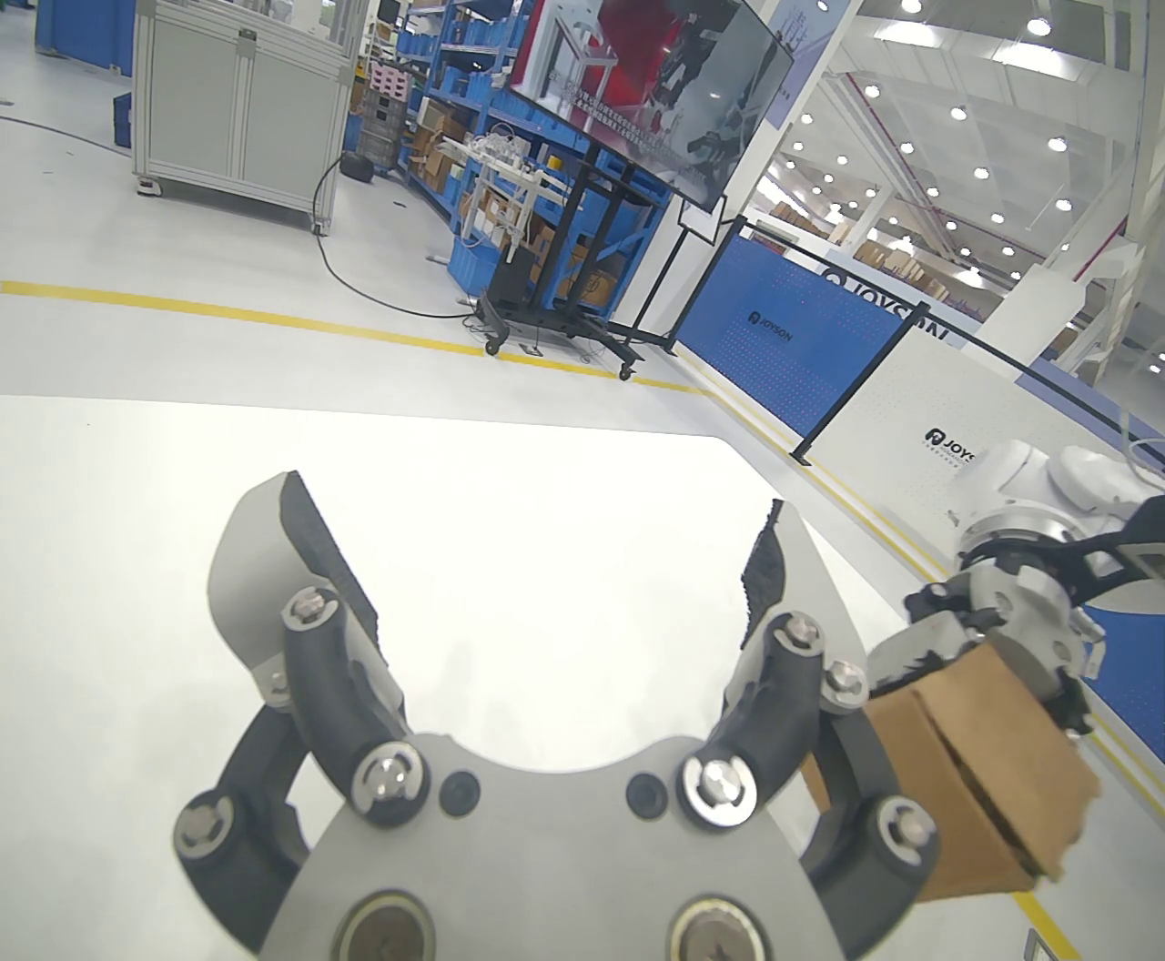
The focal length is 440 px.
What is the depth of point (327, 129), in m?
2.347
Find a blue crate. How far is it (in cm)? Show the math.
Position in the image: (471, 265)
Edges: (466, 292), (479, 242)
Size in the image = √((479 − 466)² + (292 − 242)²) = 52 px
Real size ≈ 34.7 cm
Depth = focal length × real size / size in the image = 440 × 34.7 / 52 = 293.6 cm
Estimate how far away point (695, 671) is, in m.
0.375
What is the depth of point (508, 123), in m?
3.227
